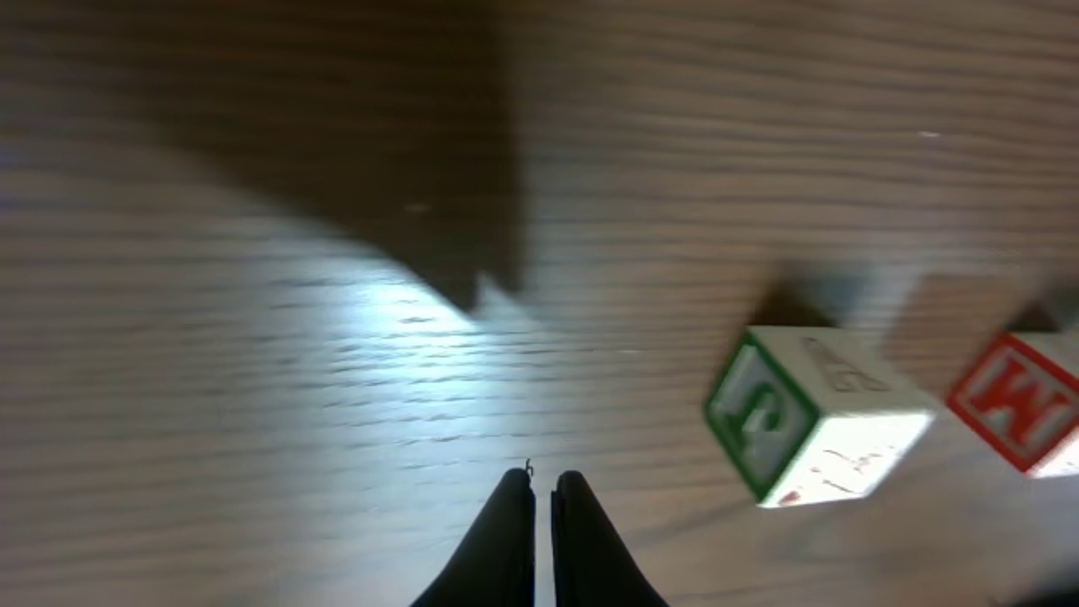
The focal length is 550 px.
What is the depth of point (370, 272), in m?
0.095
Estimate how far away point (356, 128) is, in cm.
8.0
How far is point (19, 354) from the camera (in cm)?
8.7
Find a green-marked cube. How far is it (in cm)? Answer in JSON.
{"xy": [818, 415], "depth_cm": 10.7}
